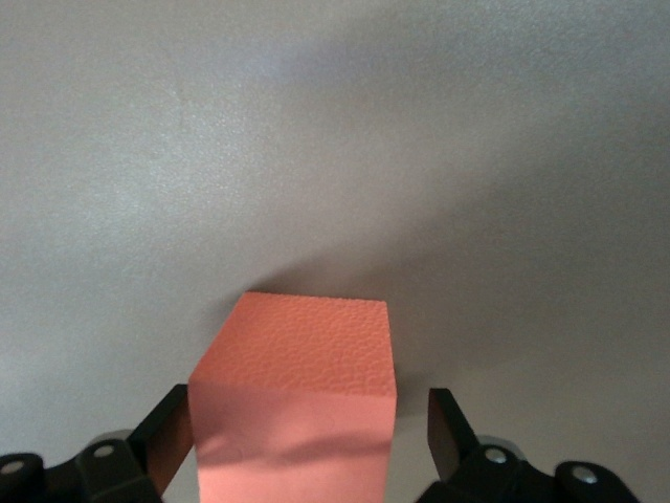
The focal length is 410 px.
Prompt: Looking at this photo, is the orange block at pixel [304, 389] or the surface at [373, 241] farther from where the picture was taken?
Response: The surface at [373, 241].

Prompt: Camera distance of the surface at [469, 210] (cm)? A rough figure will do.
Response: 16 cm.

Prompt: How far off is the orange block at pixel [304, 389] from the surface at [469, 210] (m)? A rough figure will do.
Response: 0.09 m.

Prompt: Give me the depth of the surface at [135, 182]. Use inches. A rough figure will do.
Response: 6 in.

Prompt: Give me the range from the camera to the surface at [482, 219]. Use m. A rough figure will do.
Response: 0.16 m.

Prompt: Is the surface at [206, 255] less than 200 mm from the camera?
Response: Yes.

